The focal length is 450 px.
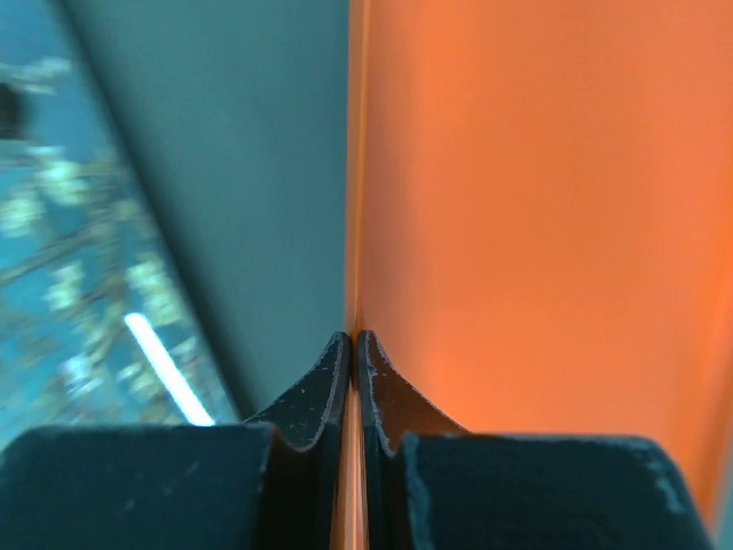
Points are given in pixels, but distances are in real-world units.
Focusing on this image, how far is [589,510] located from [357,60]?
22.0 centimetres

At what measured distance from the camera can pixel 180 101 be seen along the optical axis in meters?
0.234

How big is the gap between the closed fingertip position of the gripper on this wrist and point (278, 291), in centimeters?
11.4

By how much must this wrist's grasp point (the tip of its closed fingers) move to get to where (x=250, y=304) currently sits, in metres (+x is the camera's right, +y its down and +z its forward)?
(-0.062, -0.006, 0.106)

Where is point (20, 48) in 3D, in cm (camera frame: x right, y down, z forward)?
(-18.3, -12.2, 23.5)

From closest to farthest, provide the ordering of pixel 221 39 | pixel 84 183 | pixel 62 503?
pixel 62 503 < pixel 221 39 < pixel 84 183

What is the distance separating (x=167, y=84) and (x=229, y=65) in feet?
0.115

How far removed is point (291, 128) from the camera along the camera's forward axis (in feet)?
0.760

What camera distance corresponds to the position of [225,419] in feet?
0.897

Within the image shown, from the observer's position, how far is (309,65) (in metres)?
0.224

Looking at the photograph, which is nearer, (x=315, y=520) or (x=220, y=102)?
(x=315, y=520)

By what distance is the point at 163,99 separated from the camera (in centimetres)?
23.4

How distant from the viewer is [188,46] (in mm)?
228

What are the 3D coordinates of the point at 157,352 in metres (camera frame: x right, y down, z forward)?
(-0.125, 0.044, 0.267)

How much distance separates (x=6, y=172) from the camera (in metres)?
0.251

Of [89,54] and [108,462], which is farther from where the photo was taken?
[89,54]

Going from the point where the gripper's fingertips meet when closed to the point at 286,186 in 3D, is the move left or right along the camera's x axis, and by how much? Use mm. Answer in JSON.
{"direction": "left", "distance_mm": 39}

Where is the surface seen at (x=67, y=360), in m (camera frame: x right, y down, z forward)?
(-0.186, 0.050, 0.275)

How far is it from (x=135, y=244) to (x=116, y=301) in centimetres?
3.8

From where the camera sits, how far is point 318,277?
0.248 metres

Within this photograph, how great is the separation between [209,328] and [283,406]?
191 mm

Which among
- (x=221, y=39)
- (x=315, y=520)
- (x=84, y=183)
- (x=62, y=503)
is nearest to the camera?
(x=62, y=503)

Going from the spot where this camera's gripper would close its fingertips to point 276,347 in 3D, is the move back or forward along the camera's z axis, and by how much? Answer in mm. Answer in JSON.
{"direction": "forward", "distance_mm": 111}

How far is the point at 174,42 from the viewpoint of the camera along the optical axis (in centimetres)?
22.8

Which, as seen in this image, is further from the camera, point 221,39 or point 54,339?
point 54,339

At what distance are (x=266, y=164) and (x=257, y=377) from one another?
0.123 metres

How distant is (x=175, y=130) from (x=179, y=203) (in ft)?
0.127
